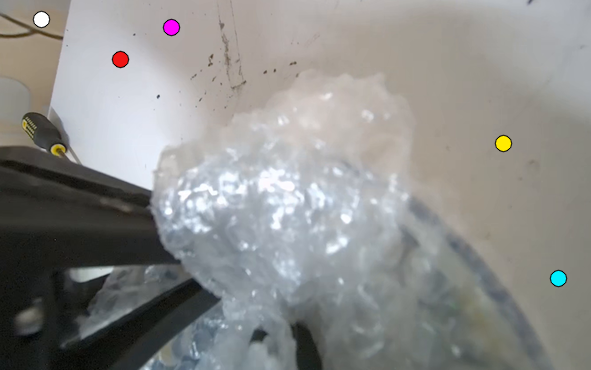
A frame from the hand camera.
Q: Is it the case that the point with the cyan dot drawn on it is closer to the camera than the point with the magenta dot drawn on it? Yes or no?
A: Yes.
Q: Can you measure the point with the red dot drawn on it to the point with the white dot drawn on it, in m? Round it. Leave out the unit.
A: 0.30
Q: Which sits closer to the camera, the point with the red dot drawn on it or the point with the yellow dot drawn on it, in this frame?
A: point with the yellow dot drawn on it
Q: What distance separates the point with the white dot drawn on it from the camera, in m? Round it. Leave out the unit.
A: 0.40
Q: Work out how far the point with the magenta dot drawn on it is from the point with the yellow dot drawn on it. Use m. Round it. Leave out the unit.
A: 0.20
